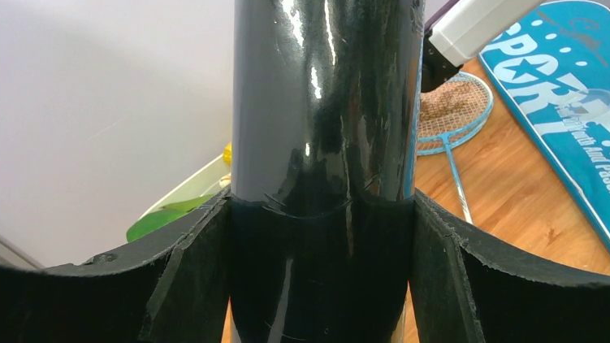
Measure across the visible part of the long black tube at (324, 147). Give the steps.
True span ≈ 5.7 cm
Opposite edges: (233, 145), (414, 149)
Span in pixels = sqrt((414 - 233)^2 + (149 - 145)^2) = 181 px
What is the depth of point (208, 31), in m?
0.646
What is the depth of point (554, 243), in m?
0.383
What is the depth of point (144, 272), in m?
0.065
